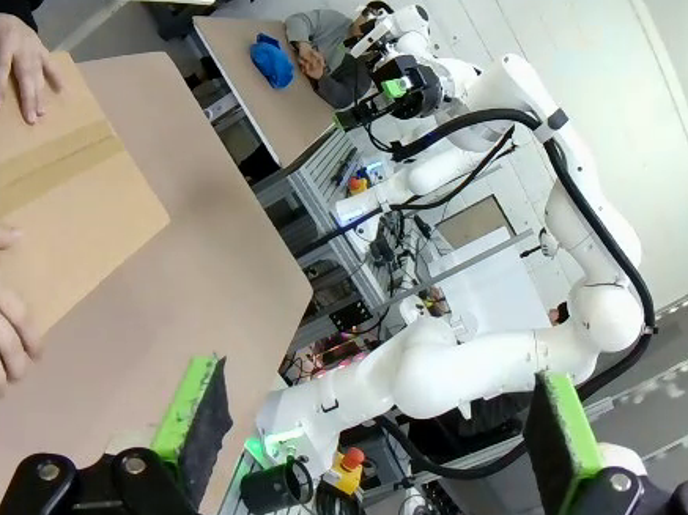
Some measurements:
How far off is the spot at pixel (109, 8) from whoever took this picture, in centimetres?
124.1cm
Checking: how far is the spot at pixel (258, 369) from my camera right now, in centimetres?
89.3cm
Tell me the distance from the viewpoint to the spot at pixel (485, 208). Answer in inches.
105.6in
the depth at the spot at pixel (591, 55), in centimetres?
312.1cm
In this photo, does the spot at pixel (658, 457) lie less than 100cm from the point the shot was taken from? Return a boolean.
false
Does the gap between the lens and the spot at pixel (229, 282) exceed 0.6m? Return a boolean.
true
